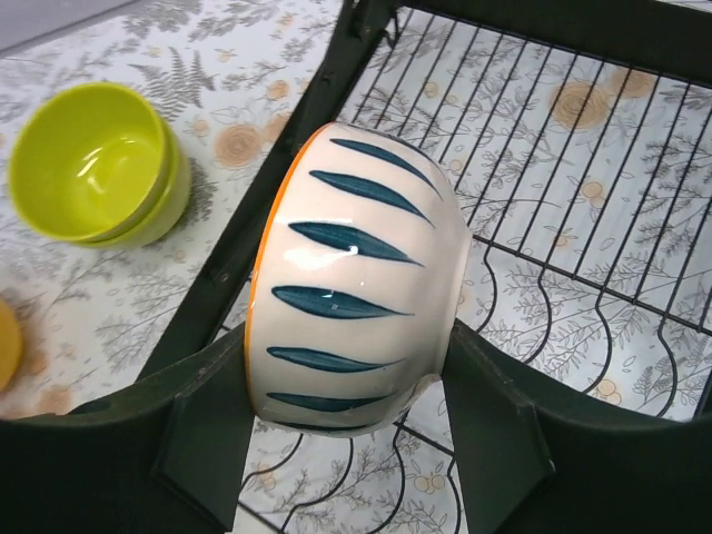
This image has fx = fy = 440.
Before I go further, how long is the blue-white patterned bowl?
[A] 90 millimeters
[B] 168 millimeters
[C] 312 millimeters
[A]

What width must the gripper clear to close on the blue-white patterned bowl?
[A] 58 millimeters
[B] 127 millimeters
[A]

Where along the depth axis is the blue-white patterned bowl, counting from the camera?
[A] 51 millimeters
[B] 236 millimeters
[C] 110 millimeters
[D] 24 millimeters
[C]

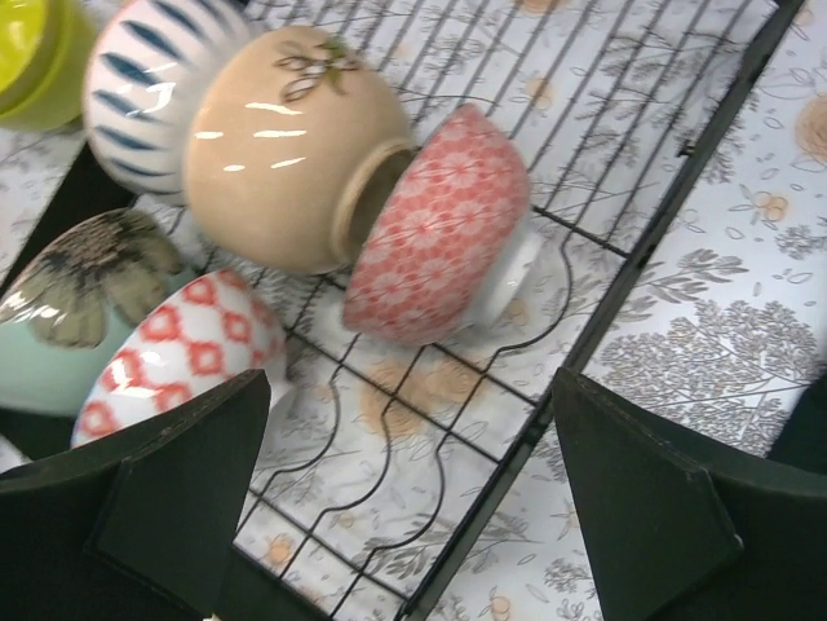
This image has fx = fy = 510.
Before I go further, how long is the pink bowl at [449, 219]?
[A] 95 millimeters
[B] 167 millimeters
[A]

What width must the gripper clear to close on the pink bowl at [449, 219]?
[A] 29 millimeters
[B] 47 millimeters
[C] 77 millimeters
[D] 124 millimeters
[B]

Where along the depth axis is the dish rack, counting from the camera?
[A] 541 millimeters
[B] 285 millimeters
[C] 1953 millimeters
[D] 1028 millimeters
[B]

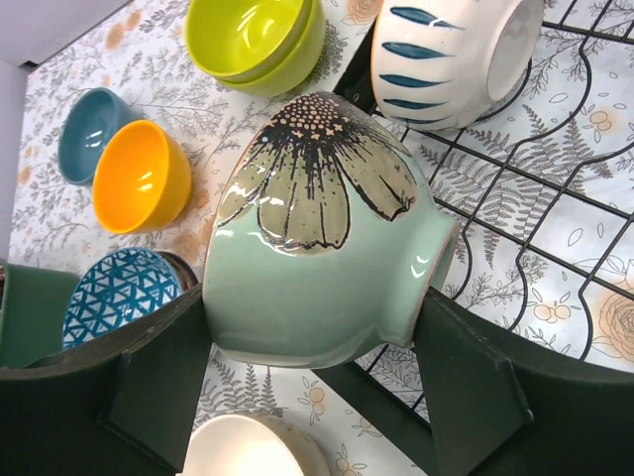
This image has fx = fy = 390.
What width must the gripper clear to close on the pale-green flower-painted ceramic bowl at [331, 243]?
[A] 70 millimeters
[B] 7 millimeters
[C] 15 millimeters
[D] 32 millimeters
[A]

Where along the depth axis is the blue-white patterned bowl at [448, 59], counting from the camera?
[A] 329 millimeters
[B] 185 millimeters
[B]

